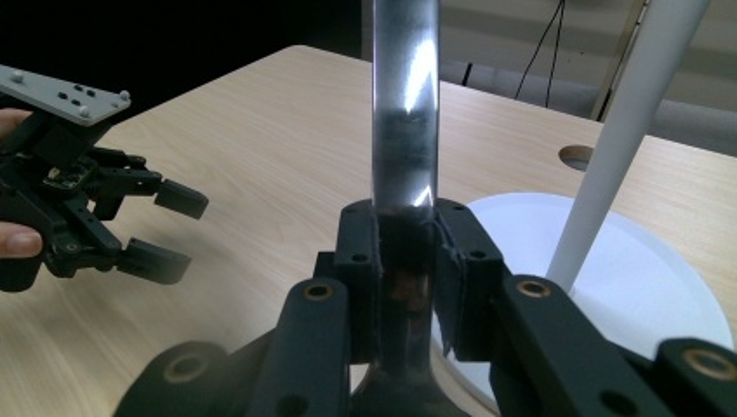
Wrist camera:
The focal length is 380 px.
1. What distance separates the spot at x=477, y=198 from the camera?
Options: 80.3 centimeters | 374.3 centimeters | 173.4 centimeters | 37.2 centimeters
37.2 centimeters
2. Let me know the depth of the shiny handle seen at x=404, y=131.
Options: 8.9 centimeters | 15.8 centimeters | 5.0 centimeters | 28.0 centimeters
8.9 centimeters
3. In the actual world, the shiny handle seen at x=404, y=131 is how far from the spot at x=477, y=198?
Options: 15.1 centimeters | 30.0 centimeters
30.0 centimeters
